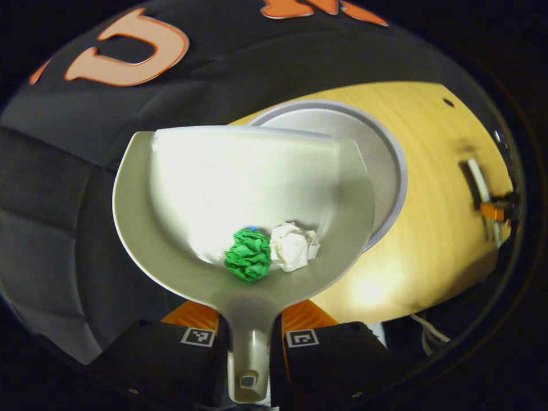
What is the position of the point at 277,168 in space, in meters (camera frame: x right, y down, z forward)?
(0.003, -0.034, 0.145)

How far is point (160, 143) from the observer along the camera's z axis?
0.125 meters

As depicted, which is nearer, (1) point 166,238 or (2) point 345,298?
(1) point 166,238

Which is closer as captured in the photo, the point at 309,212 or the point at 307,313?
the point at 307,313

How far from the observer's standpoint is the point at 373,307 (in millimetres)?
310

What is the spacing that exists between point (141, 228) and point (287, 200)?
11.6 centimetres

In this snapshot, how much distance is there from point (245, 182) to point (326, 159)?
7.4cm

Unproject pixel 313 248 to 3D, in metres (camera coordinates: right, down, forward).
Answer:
(0.031, 0.037, 0.135)

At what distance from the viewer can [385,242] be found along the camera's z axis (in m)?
0.350

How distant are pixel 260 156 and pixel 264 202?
43mm

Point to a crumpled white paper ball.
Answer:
(293, 246)

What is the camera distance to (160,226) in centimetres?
12.2

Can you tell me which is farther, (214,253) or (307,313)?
(214,253)

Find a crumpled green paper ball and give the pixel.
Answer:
(248, 262)

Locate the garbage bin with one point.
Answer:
(388, 151)

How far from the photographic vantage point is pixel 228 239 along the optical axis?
0.137m

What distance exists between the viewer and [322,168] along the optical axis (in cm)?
15.2

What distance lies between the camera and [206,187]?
135mm

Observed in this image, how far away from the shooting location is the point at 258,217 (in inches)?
5.63

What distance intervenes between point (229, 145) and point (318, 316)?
0.490ft

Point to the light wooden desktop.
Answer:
(431, 240)

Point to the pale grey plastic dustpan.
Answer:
(168, 228)
